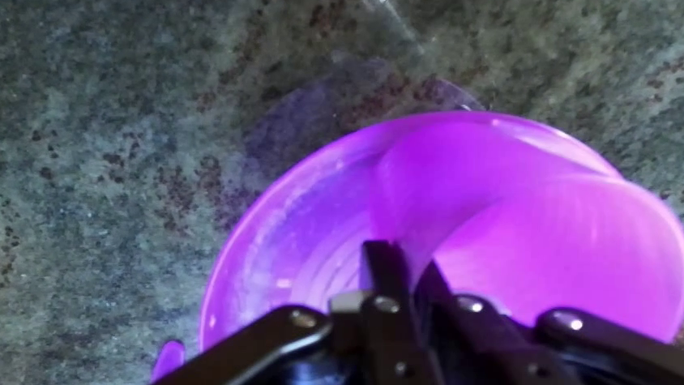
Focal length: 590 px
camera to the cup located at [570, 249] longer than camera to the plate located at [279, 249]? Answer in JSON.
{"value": false}

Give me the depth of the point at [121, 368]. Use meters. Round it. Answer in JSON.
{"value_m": 0.30}

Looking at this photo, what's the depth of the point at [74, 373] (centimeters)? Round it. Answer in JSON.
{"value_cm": 30}

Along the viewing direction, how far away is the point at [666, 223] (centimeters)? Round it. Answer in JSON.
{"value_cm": 16}

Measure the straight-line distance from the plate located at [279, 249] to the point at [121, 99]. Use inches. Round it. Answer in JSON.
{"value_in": 4}

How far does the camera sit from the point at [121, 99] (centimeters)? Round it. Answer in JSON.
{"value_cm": 26}

